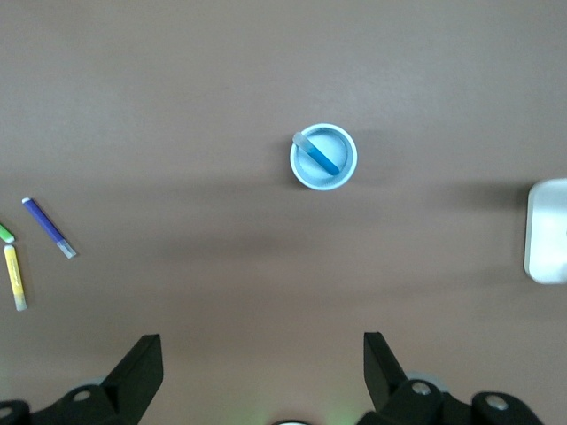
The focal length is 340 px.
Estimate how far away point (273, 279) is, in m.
0.61
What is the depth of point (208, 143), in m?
0.57
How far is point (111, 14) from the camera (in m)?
0.54
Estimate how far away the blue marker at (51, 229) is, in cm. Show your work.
True size ≈ 13.2 cm
Edge pixels: (25, 198), (73, 256)
Apparent size = √((73 - 25)² + (256 - 198)²) = 75 px
Distance = focal length × true size / apparent size = 340 × 13.2 / 75 = 59.8 cm
